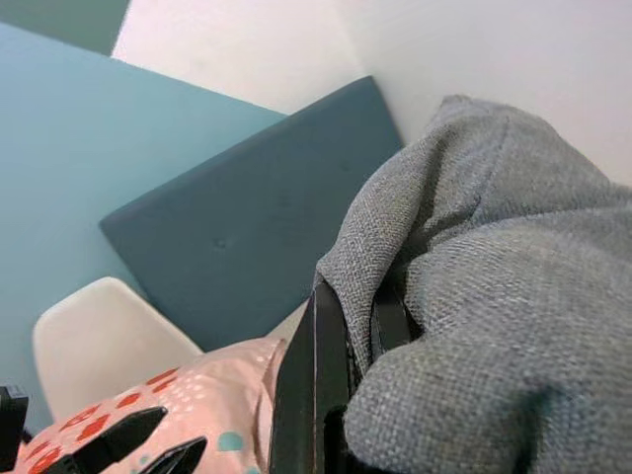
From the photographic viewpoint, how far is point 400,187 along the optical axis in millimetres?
104

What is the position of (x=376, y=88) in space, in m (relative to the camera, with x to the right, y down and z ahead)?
(0.165, -0.383, 1.076)

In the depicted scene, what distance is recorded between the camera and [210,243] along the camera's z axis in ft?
3.143

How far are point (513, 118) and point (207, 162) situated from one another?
2.923ft

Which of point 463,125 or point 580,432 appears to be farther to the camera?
point 463,125

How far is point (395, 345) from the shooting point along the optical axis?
72 mm

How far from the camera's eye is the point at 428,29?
835 mm

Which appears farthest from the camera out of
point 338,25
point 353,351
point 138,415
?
point 338,25

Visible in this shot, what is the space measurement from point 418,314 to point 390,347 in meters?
0.011

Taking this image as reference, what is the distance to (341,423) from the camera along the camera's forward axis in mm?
63

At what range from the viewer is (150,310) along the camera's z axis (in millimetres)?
913

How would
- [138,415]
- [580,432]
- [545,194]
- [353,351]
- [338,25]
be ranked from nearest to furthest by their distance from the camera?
[580,432] < [353,351] < [545,194] < [138,415] < [338,25]

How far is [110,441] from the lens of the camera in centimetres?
29.5

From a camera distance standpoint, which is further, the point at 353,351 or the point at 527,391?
the point at 353,351

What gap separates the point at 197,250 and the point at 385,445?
93.7 cm

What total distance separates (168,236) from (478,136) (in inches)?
35.19

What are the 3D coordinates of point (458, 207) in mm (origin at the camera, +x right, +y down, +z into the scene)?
(37, -6, 104)

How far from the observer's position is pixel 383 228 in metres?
0.095

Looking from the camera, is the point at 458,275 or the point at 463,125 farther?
the point at 463,125

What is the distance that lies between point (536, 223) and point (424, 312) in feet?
0.121

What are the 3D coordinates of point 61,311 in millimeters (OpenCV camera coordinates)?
(-561, 177, 898)

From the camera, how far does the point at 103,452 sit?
0.294 metres
